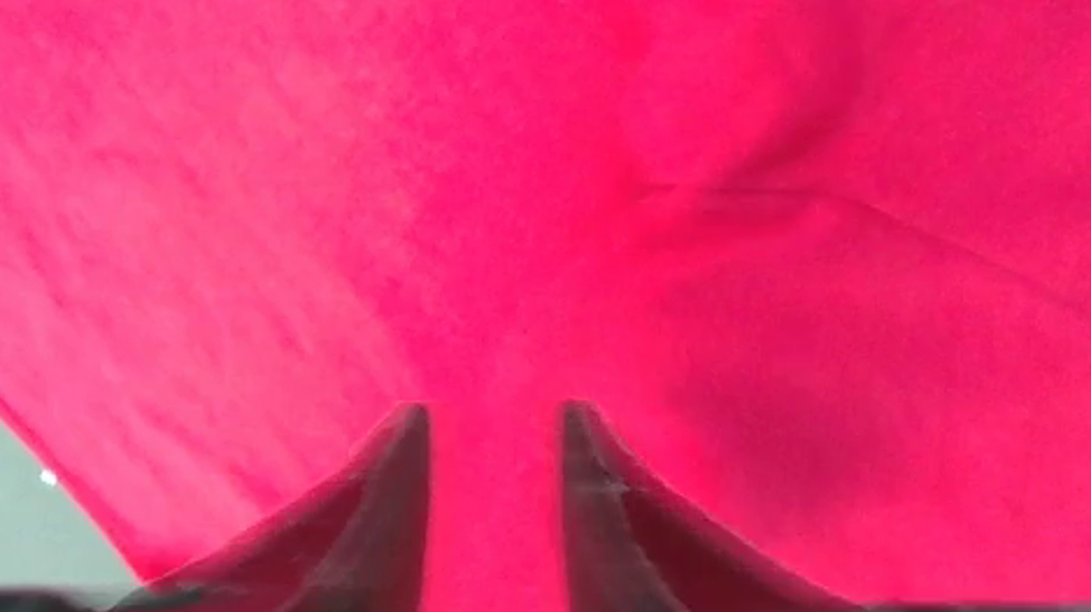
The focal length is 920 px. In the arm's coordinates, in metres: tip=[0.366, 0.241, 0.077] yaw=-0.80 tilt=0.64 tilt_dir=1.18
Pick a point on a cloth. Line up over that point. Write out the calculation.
Cloth: pixel (703, 80)
Going straight down, the gripper lands at: (573, 312)
Gap right in the picture ≈ 0.025 m
Gap up in the picture ≈ 0.052 m
Picture right, in the arm's axes = (cos(yaw), sin(yaw)) = (cos(-0.80), sin(-0.80)) = (0.697, -0.717)
Picture up, in the arm's axes = (-sin(yaw), cos(yaw)) = (0.717, 0.697)
Move = gap right · picture right + gap up · picture up = 0.025 · (0.697, -0.717) + 0.052 · (0.717, 0.697) = (0.055, 0.018) m
New position = tip + move = (0.366, 0.241) + (0.055, 0.018) = (0.421, 0.259) m
Distance to move = √(0.055² + 0.018²) = 0.058 m
Lined up to begin with (within 0.02 m)? 0.058 ≥ 0.02, so no
